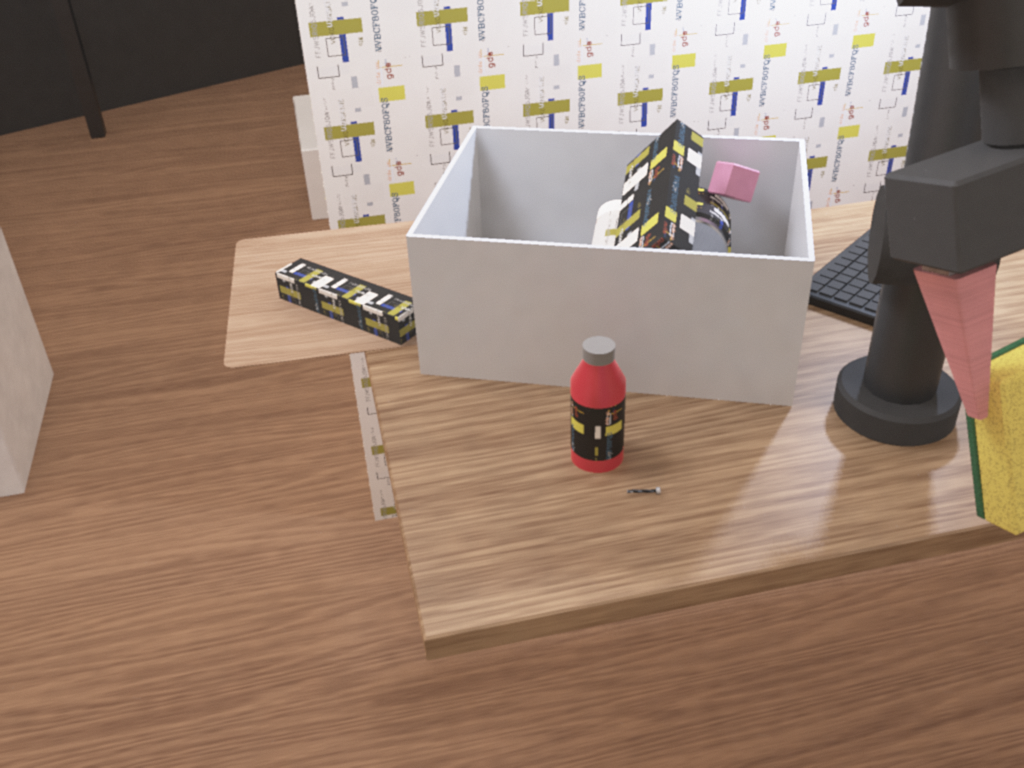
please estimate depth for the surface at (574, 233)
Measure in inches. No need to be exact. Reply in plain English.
It's roughly 52 in from the lens.
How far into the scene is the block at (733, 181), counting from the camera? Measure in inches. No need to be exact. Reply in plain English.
It's roughly 46 in from the lens.
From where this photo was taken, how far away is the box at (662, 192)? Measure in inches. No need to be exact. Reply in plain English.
Looks like 41 in.
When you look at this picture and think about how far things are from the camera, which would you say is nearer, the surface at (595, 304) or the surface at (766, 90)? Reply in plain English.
The surface at (595, 304), by the look of it.
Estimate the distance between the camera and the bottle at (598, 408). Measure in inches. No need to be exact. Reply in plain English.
Its depth is about 37 in.
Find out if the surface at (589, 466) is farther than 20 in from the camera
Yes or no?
Yes
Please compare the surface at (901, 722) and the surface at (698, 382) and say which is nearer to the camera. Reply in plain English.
Should be the surface at (698, 382).
